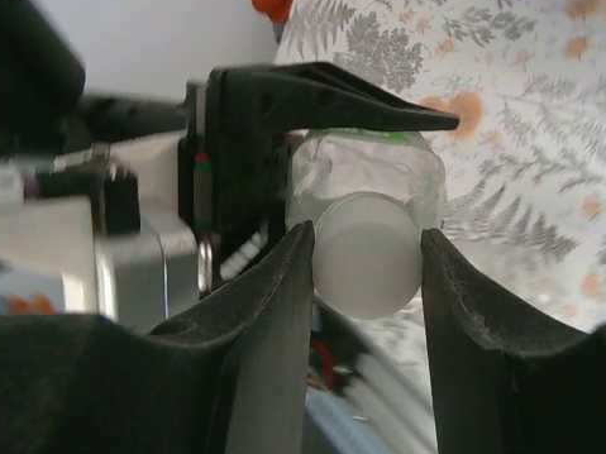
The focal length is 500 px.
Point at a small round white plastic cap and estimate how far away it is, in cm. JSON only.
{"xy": [366, 262], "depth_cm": 14.0}
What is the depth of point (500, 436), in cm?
6.2
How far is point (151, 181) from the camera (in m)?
0.162
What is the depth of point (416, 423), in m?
0.474
